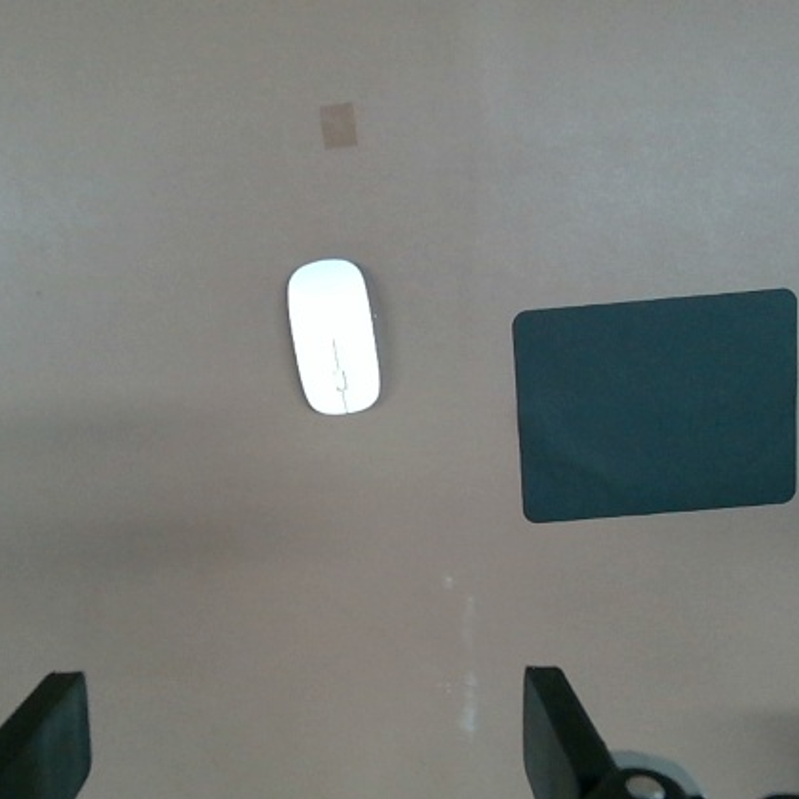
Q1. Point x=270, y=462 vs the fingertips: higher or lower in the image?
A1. higher

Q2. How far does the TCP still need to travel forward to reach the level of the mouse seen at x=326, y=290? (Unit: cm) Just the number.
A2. 37.8

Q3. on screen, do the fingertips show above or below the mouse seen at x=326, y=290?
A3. below

